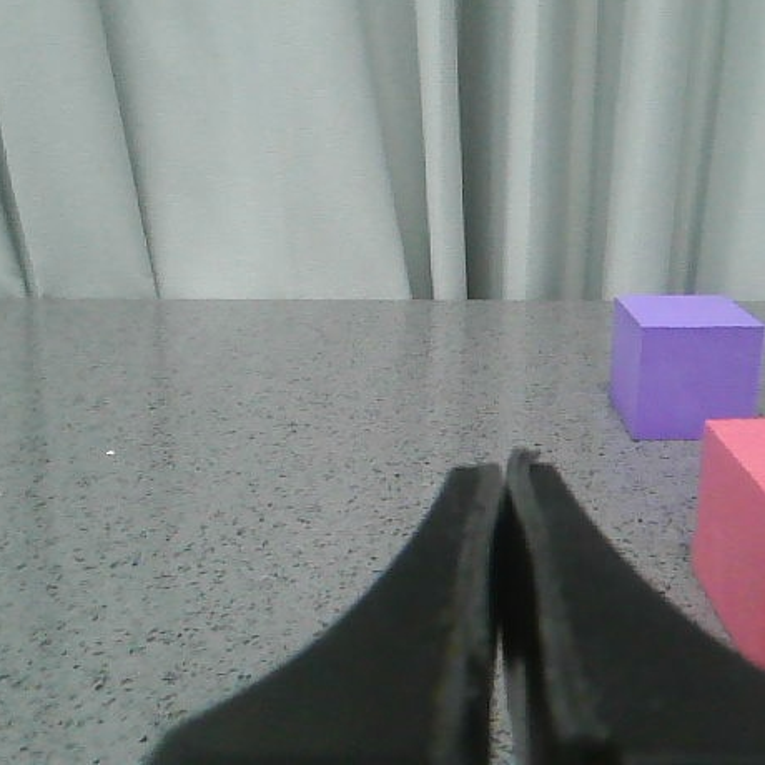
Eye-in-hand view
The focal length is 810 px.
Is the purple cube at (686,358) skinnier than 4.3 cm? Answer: No.
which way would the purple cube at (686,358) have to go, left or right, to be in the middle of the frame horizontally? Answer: Left.
